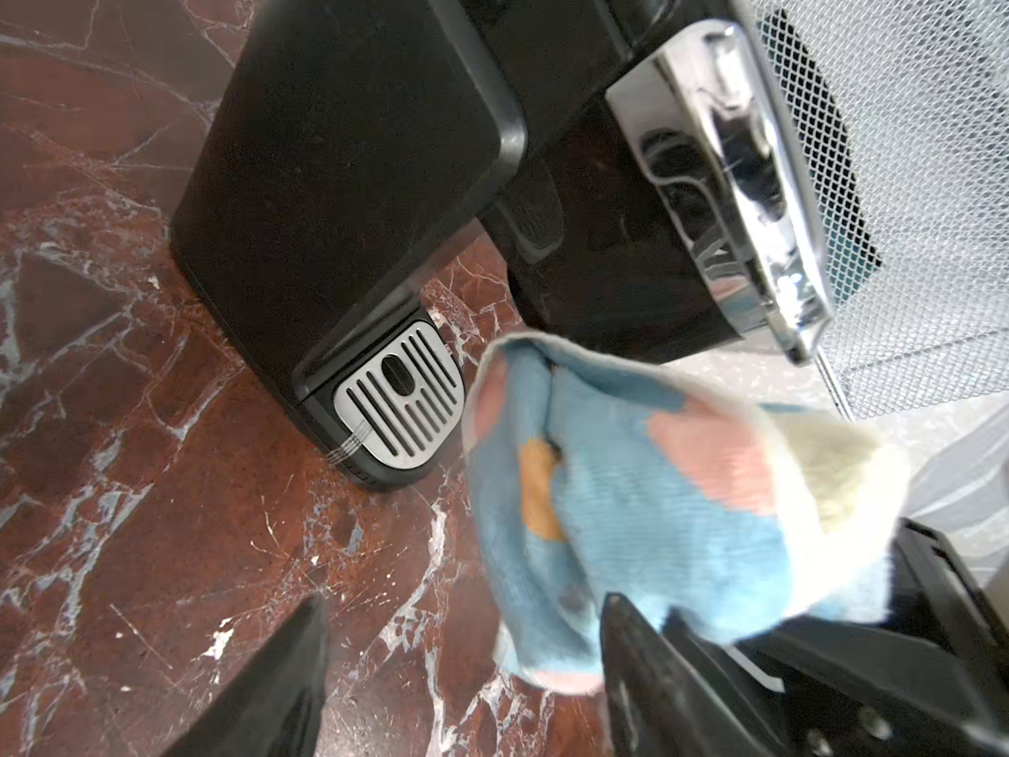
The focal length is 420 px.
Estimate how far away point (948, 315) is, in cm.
36.2
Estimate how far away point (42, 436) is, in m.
0.17
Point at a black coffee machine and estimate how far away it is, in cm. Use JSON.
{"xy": [586, 122], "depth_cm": 11.7}
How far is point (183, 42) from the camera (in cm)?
27.3
